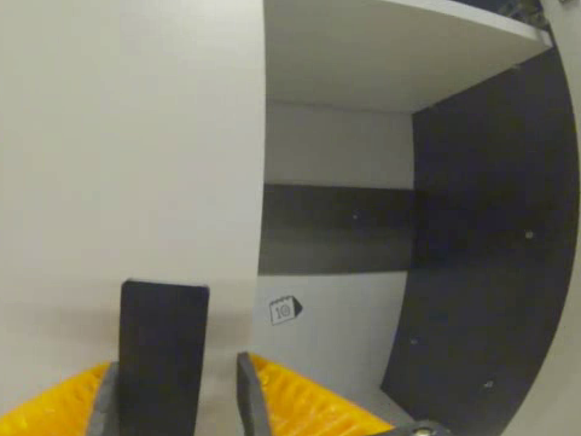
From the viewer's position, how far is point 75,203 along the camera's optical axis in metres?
0.144

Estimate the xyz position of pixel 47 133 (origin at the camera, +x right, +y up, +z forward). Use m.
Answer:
(-0.104, 0.041, 0.139)

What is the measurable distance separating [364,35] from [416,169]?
0.862 feet

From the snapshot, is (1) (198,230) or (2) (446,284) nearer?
(1) (198,230)

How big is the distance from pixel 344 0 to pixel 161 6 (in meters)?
0.121

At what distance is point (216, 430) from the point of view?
0.538 ft

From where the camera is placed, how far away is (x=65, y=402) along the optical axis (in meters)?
0.095

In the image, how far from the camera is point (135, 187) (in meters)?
0.150

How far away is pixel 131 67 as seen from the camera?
147 mm

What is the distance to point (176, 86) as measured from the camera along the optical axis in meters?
0.153

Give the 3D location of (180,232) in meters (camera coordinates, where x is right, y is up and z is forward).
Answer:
(-0.045, -0.007, 0.156)

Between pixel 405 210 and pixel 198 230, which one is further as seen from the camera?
pixel 405 210

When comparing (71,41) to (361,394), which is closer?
(71,41)

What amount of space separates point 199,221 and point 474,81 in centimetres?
33.1

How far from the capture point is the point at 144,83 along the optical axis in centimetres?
14.9

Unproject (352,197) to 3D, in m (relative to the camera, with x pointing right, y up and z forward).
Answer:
(0.077, 0.027, 0.474)

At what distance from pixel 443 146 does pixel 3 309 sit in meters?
0.445

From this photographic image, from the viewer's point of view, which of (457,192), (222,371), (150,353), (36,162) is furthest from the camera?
(457,192)

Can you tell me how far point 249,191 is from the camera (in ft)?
0.530

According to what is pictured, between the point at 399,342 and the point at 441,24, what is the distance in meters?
0.442

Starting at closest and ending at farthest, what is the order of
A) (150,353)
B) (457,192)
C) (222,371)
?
(150,353)
(222,371)
(457,192)

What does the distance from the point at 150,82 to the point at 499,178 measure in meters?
0.325

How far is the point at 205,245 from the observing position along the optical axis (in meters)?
0.158
